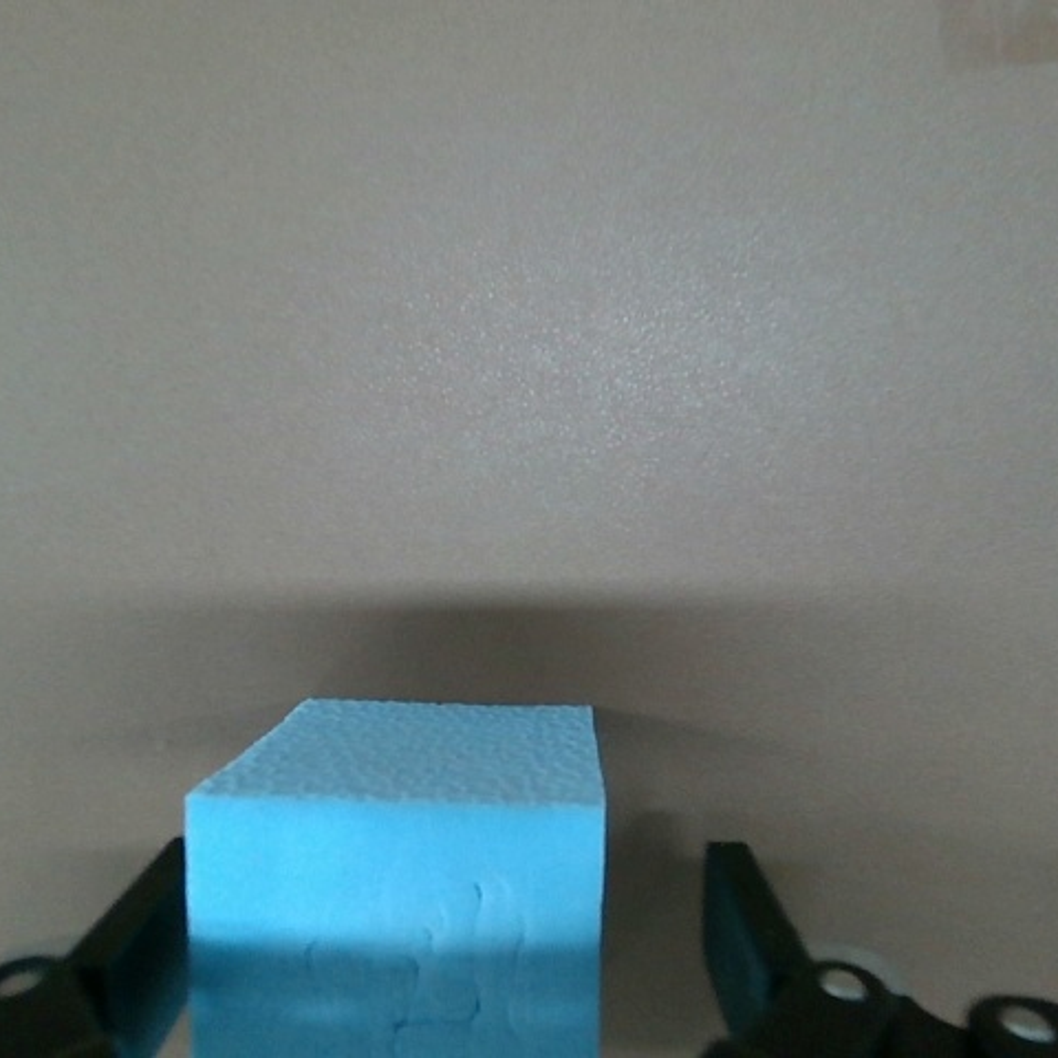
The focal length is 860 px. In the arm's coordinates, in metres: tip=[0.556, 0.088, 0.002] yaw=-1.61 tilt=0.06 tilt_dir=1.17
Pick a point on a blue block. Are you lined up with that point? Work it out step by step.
Blue block: at (400, 849)
Going straight down, the gripper lands at: (462, 861)
Error right in the picture ≈ -0.002 m
Error up in the picture ≈ 0.025 m
Picture right, in the arm's axes = (cos(yaw), sin(yaw)) = (cos(-1.61), sin(-1.61)) = (-0.039, -0.999)
Picture up, in the arm's axes = (-sin(yaw), cos(yaw)) = (0.999, -0.039)
Move = error right * picture right + error up * picture up = -0.002 * (-0.039, -0.999) + 0.025 * (0.999, -0.039) = (0.025, 0.001) m
Target = tip + move = (0.556, 0.088) + (0.025, 0.001) = (0.581, 0.089) m
Distance to move = sqrt(0.025^2 + 0.001^2) = 0.025 m
Lined up (within 0.02 m)? 0.025 >= 0.02, so no
